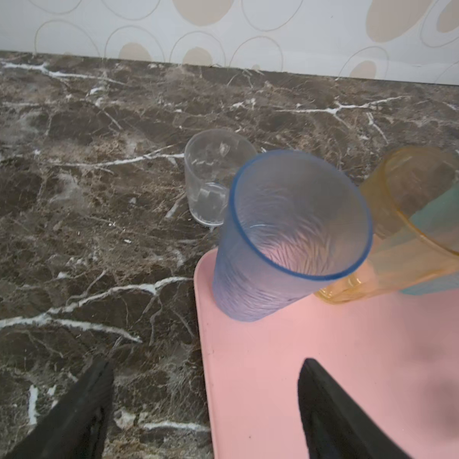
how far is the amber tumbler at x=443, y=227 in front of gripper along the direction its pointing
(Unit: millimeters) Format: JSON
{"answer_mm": 113}
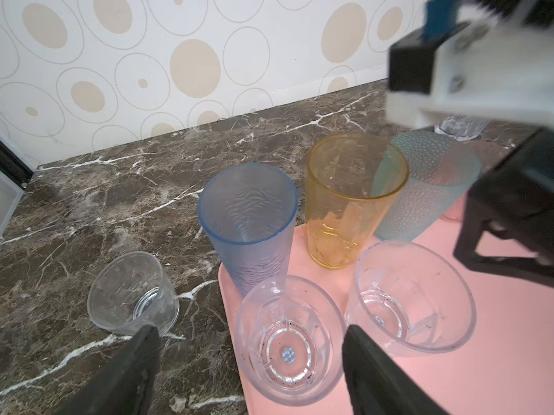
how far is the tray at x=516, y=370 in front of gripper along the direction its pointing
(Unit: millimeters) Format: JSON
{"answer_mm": 65}
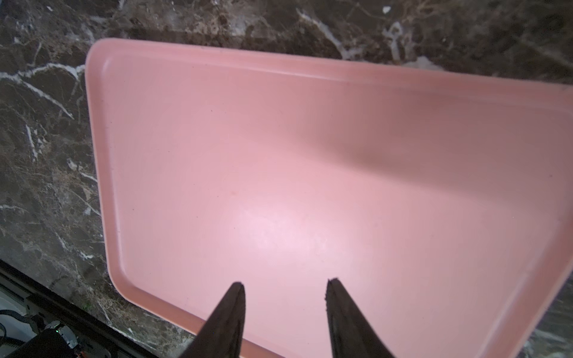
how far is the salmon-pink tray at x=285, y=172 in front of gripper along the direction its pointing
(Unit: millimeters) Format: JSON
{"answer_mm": 86}
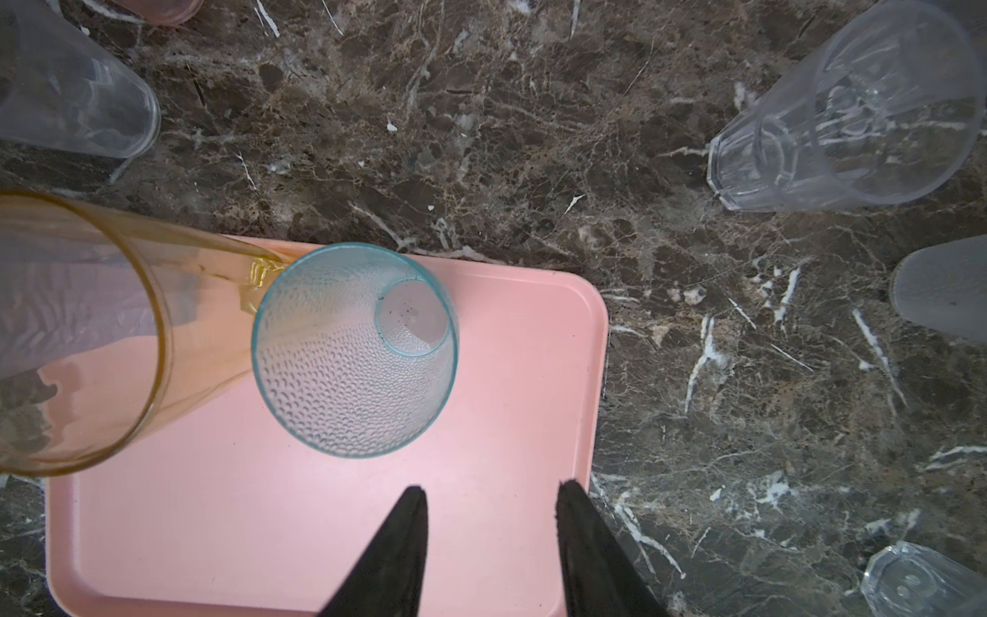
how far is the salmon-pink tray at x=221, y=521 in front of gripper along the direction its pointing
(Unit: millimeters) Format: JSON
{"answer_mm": 102}
